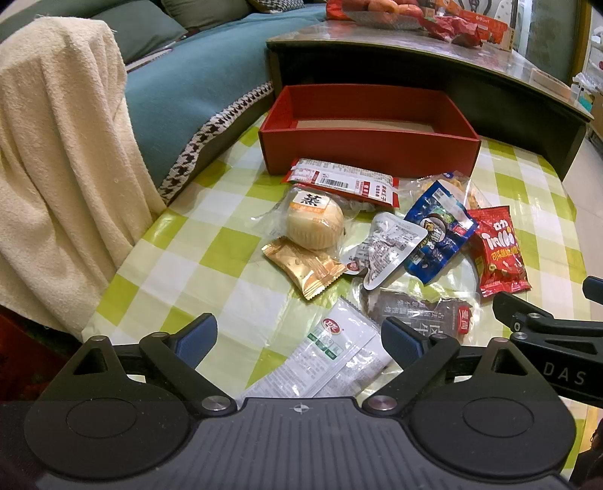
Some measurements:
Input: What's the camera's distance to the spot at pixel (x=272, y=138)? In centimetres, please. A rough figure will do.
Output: Approx. 32 cm
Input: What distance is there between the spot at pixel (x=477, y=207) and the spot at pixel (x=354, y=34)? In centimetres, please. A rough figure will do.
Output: Approx. 41 cm
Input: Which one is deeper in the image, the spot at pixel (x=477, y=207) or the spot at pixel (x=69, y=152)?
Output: The spot at pixel (x=477, y=207)
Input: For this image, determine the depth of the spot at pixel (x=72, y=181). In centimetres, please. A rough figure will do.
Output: Approx. 22 cm
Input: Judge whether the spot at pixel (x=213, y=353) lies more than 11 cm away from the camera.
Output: Yes
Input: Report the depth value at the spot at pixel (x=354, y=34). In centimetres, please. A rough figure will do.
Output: Approx. 41 cm
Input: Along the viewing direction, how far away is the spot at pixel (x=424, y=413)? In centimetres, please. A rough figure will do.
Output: Approx. 5 cm
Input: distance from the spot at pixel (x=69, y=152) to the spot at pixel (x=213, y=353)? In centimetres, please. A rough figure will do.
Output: Approx. 25 cm
